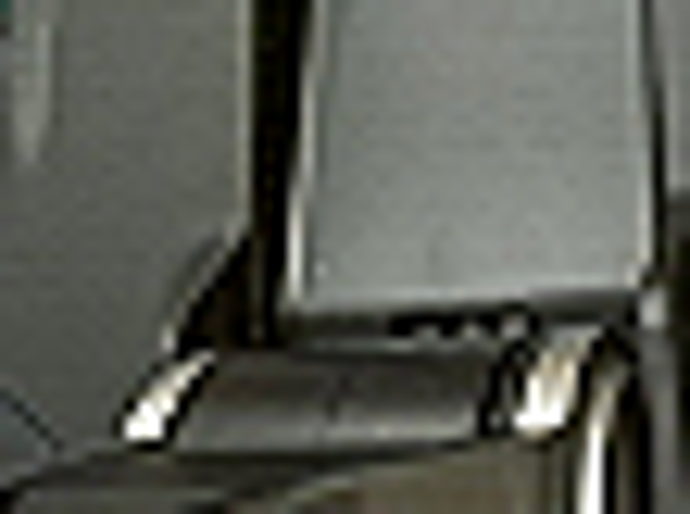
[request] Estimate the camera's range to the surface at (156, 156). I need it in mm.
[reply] 546 millimetres
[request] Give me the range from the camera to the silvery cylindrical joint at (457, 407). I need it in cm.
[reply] 34.7 centimetres
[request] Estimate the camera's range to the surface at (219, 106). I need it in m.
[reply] 0.529 metres
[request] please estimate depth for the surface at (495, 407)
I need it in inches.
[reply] 13.5 inches
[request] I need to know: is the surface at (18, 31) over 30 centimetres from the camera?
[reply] yes
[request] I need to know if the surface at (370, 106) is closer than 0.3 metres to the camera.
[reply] no
